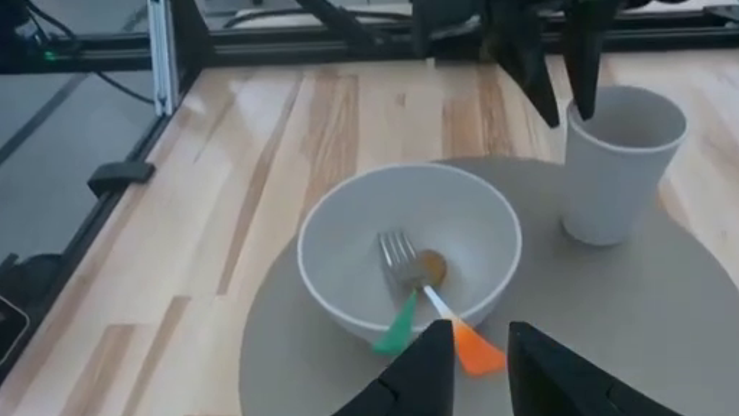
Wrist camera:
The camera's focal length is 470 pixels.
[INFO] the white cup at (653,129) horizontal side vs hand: Right
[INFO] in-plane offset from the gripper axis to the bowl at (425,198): Left 20 mm, down 28 mm
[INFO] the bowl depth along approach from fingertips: 262 mm
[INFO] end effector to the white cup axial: 264 mm
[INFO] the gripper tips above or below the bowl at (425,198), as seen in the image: Below
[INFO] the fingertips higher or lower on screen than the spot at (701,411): Higher
